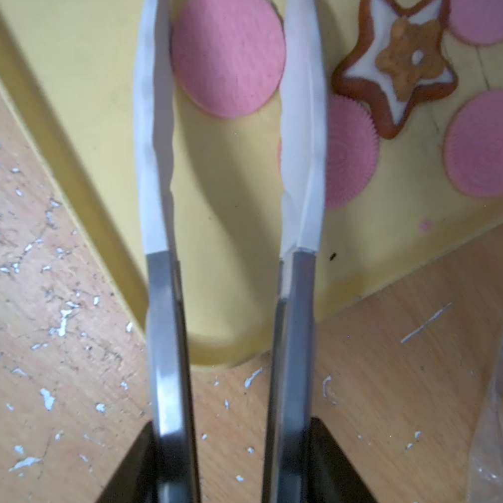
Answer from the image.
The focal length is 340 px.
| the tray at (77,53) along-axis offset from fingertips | 0.075m |
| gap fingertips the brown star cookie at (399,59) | 0.134m |
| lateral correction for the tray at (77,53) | Left |
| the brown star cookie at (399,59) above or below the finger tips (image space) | Above |
